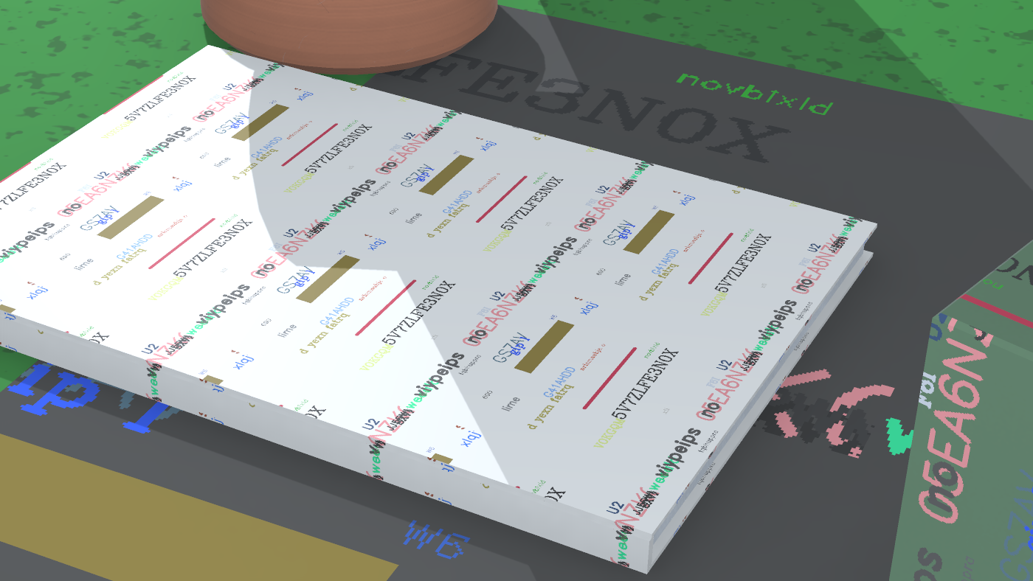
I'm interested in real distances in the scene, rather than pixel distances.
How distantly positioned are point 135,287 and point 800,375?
0.481 feet

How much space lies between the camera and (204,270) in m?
0.442

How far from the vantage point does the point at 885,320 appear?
17.61 inches

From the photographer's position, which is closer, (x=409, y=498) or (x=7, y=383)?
(x=409, y=498)

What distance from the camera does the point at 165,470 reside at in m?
0.396

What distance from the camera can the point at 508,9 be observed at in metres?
0.582

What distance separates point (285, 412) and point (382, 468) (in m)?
0.024

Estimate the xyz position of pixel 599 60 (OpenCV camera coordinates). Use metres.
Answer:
(0.023, -0.064, 0.555)

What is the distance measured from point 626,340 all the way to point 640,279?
0.024 m

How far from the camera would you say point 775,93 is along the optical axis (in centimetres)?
54.0

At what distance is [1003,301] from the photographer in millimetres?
284

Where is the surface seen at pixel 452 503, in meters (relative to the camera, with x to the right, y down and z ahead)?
(-0.013, 0.042, 0.388)

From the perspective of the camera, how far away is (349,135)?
0.496 metres

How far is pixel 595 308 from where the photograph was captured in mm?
432

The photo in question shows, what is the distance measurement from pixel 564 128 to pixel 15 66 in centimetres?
15.3

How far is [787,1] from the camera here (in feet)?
1.943

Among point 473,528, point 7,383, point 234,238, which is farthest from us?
point 234,238

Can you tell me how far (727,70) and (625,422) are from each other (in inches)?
7.14

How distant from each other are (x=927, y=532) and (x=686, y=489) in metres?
0.088

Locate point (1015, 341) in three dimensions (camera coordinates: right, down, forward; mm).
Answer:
(69, 7, 275)

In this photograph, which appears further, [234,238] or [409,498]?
[234,238]

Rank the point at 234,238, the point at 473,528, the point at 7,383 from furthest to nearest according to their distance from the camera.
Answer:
the point at 234,238, the point at 7,383, the point at 473,528
